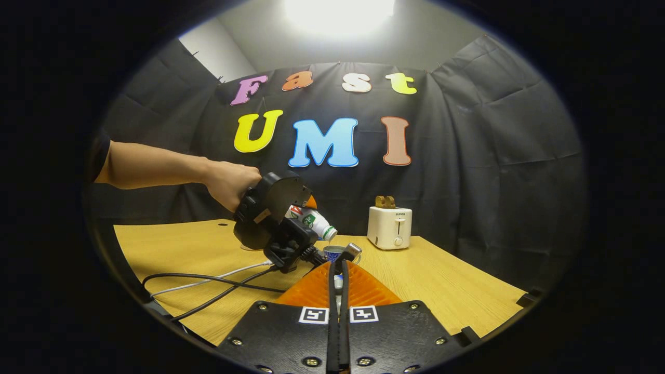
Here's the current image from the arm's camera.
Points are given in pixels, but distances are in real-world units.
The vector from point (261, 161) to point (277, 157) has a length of 10.1cm.
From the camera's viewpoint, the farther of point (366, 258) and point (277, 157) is point (277, 157).
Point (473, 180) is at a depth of 55.9cm.
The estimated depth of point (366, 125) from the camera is 81.2cm.
